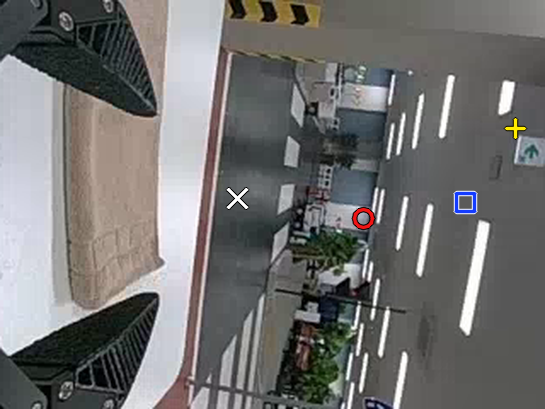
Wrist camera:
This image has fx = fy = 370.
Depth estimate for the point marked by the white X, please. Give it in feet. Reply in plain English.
The estimated depth of the point marked by the white X from the camera is 13.8ft.

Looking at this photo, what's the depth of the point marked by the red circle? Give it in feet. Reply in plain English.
In this image, the depth of the point marked by the red circle is roughly 40.0ft.

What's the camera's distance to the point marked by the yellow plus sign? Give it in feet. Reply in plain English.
From the look of it, the point marked by the yellow plus sign is 11.3ft from the camera.

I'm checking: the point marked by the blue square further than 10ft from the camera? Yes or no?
Yes

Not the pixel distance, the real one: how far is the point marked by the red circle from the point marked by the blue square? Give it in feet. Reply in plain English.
The direct distance between the point marked by the red circle and the point marked by the blue square works out to 25.0ft.

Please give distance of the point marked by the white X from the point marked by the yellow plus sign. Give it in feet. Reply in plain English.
The Euclidean distance from the point marked by the white X to the point marked by the yellow plus sign measures 9.7ft.

